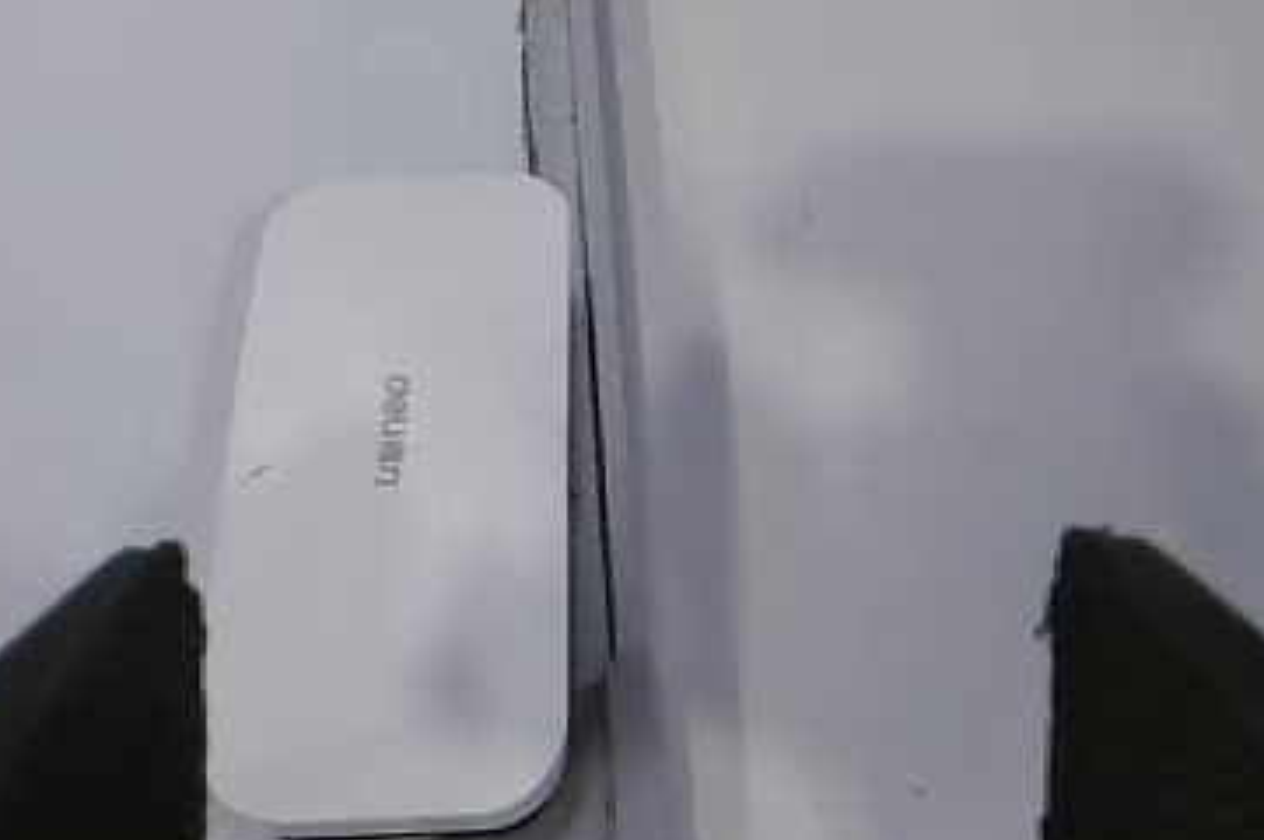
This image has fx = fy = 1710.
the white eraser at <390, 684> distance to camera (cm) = 29.2
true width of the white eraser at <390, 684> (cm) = 6.2
